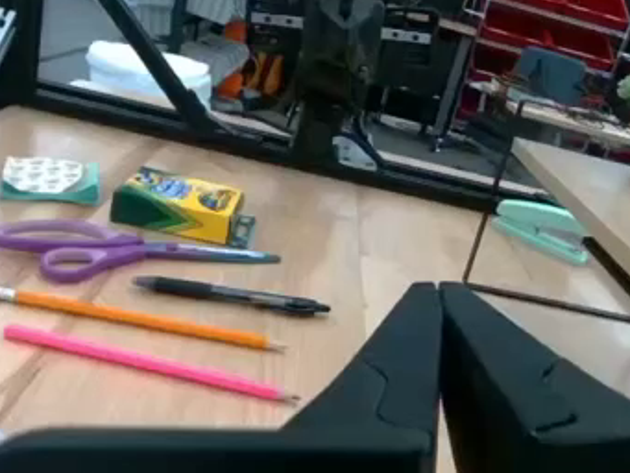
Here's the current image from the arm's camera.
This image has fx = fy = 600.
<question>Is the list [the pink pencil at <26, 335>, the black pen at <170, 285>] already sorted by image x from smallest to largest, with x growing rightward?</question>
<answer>yes</answer>
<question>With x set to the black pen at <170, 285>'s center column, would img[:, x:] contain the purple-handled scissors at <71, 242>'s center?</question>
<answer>no</answer>
